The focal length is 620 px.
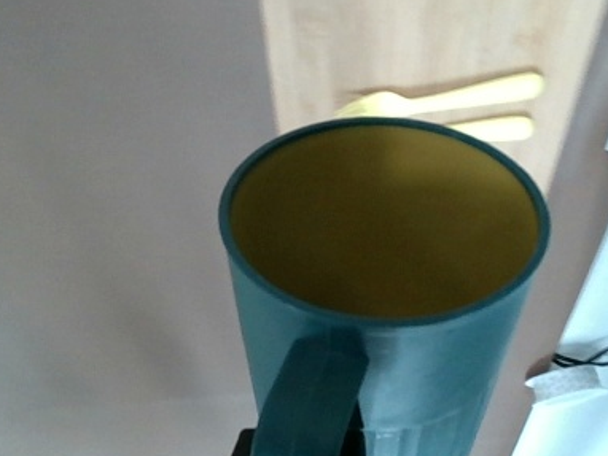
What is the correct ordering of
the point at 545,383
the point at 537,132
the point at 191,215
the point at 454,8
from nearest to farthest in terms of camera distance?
the point at 454,8 → the point at 537,132 → the point at 191,215 → the point at 545,383

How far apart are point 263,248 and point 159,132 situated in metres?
0.364

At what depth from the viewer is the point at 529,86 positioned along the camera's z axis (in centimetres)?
46.1

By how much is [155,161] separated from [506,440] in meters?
0.803

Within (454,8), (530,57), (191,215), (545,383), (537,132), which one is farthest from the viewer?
(545,383)

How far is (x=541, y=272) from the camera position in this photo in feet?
2.211

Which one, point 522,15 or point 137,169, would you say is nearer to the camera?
point 522,15

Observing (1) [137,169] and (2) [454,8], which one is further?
(1) [137,169]

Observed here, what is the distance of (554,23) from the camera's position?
43.0 centimetres

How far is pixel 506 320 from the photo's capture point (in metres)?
0.141

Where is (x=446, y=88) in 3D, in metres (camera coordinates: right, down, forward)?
(0.109, -0.106, 0.469)

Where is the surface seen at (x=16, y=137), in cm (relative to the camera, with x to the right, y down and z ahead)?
(-23.1, -7.3, 51.4)

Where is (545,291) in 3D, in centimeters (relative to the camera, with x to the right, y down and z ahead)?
(28.2, 7.4, 70.3)

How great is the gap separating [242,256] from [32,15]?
0.371m

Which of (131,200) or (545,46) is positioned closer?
(545,46)

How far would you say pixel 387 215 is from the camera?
18.6cm

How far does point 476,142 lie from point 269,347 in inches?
3.16

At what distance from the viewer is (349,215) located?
0.187 meters

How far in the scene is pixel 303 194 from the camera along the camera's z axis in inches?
7.10

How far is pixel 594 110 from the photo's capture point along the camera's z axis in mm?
506

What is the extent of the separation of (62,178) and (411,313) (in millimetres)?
434

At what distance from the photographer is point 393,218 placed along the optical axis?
0.186 metres

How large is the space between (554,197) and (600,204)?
0.053 m
